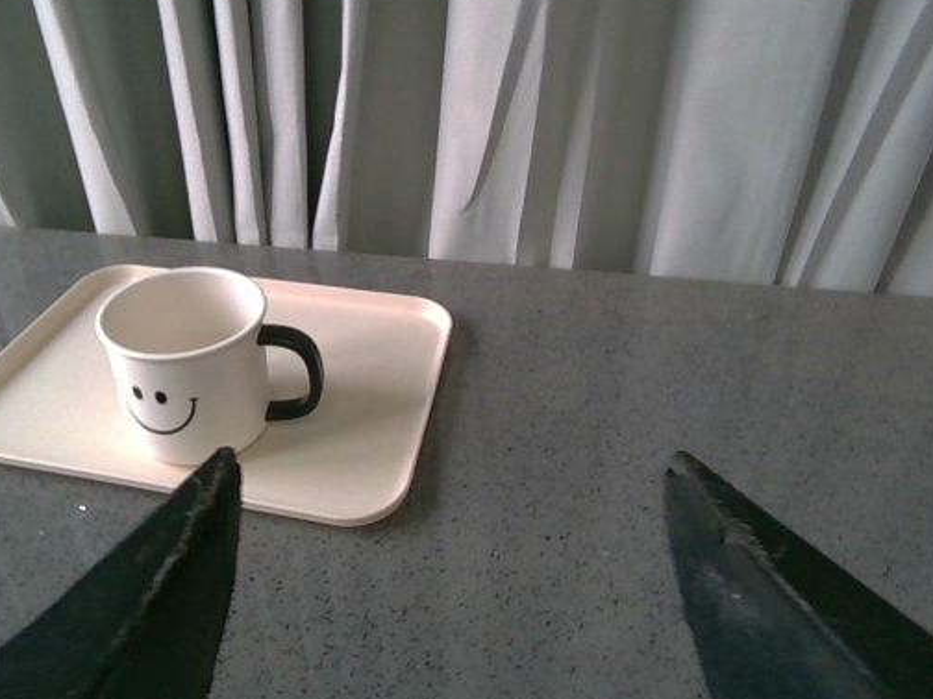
Input: Would lining up on the mug at (186, 363) mean heading right? Format: JSON
Output: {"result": false}
Input: Would the hand remain short of the plate at (358, 411) following a 600 millimetres forward move along its axis? Format: JSON
Output: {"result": false}
Input: how much to nudge the hand left or right for the plate at (358, 411)
(Unit: millimeters) Format: JSON Count left as positive.
Output: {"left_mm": 32}
Input: Quick one: depth of the mug at (186, 363), in millimeters? Format: JSON
Output: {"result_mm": 379}
